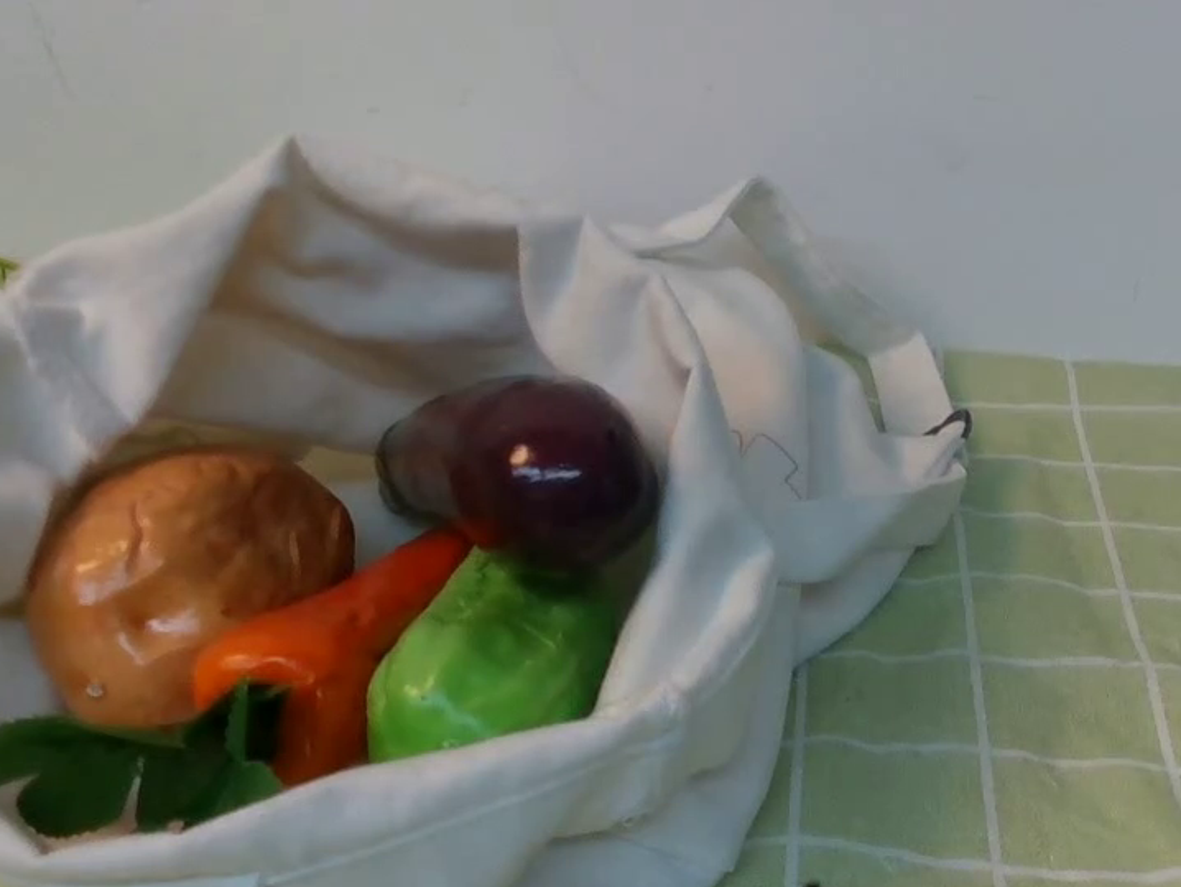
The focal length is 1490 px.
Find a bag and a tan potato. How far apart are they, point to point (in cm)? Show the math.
Bag: at (349, 285), depth: about 35.7 cm
Tan potato: at (203, 537), depth: about 33.6 cm
Difference across the image: about 6.7 cm
Depth difference = 35.7 - 33.6 = 2.1 cm
Distance = sqrt(difference across the image^2 + depth difference^2) = sqrt(6.7^2 + 2.1^2) = 7.0 cm
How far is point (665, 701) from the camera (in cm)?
28.9
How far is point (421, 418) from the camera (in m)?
0.367
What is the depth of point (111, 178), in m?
0.566
